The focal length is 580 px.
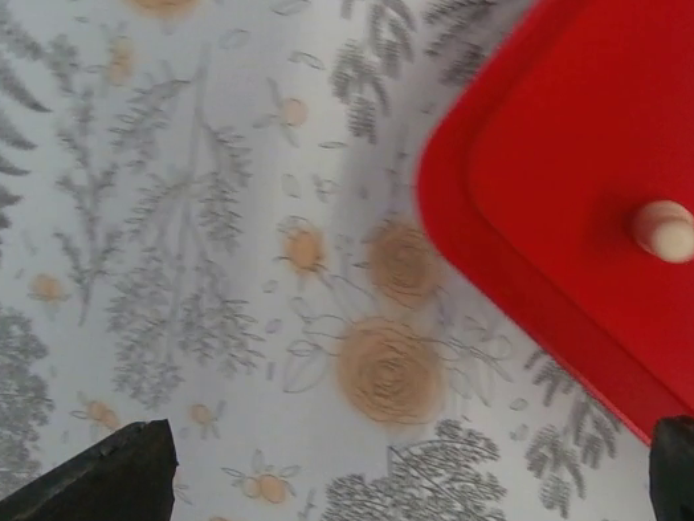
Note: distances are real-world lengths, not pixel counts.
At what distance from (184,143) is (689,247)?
0.174 meters

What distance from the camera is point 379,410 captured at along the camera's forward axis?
21.2 centimetres

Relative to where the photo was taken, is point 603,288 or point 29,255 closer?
point 603,288

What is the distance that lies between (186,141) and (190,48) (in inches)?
1.32

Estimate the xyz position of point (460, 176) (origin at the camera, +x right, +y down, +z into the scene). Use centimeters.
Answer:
(3.5, -2.6, 17.5)

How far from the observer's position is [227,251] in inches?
8.80

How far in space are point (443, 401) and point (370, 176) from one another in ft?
0.268

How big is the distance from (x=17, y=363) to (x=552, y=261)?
252 millimetres

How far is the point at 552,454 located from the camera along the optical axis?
188 mm

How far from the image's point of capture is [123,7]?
0.717ft

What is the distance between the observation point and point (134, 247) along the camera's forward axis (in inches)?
9.52

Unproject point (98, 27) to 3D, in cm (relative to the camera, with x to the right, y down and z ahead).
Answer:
(-9.5, -9.0, 22.5)

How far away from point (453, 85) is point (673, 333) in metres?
0.100

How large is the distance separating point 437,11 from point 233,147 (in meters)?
0.087

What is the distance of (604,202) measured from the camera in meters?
0.161

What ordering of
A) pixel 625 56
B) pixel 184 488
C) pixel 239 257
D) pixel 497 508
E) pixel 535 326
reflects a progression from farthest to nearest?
pixel 184 488, pixel 239 257, pixel 497 508, pixel 625 56, pixel 535 326

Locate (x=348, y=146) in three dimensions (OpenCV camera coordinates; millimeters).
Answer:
(1, -39, 194)

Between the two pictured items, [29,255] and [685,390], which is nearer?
[685,390]

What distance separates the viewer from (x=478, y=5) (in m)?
0.167

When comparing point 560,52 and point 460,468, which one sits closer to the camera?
point 560,52

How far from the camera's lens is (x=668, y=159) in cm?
15.2

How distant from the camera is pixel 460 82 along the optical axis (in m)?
0.174

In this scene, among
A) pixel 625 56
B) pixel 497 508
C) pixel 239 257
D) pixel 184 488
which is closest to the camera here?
pixel 625 56
